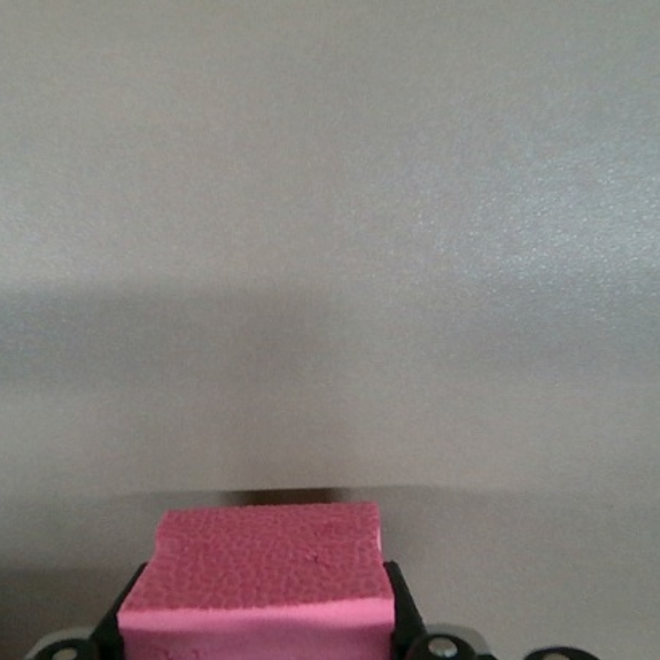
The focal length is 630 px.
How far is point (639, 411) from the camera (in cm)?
19.2
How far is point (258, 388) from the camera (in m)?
0.19
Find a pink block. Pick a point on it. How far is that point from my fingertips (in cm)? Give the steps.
Where the fingertips would meet: at (268, 589), depth ≈ 16.4 cm
Pink block: at (258, 617), depth ≈ 12.0 cm
Forward = object depth - fingertip depth = 12.0 - 16.4 = -4.4 cm
Right of the fingertips ≈ 0.1 cm
Down from the fingertips ≈ -1.1 cm
Straight-line distance = √(forward² + right² + down²) = √((-4.4)² + 0.1² + (-1.1)²) = 4.5 cm
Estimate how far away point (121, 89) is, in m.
0.18
